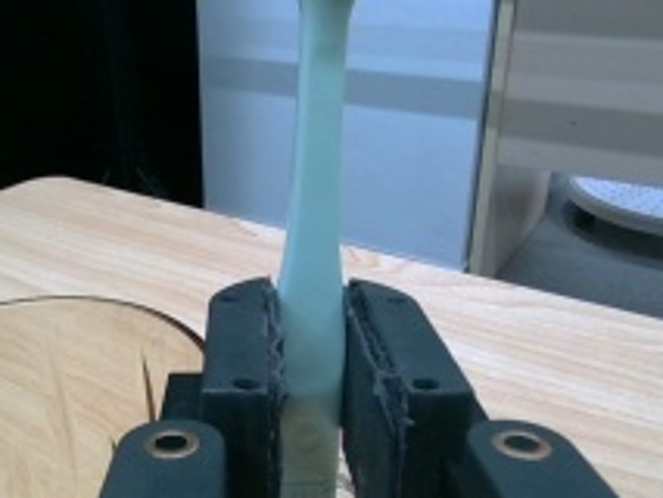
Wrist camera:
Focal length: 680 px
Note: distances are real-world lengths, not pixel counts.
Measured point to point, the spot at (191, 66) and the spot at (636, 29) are 92 cm apart.
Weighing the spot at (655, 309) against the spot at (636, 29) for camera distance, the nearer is the spot at (636, 29).
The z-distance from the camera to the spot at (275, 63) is 158 cm.
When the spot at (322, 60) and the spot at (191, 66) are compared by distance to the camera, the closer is the spot at (322, 60).
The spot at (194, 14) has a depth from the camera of 157 cm.
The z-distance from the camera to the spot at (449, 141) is 144 cm.
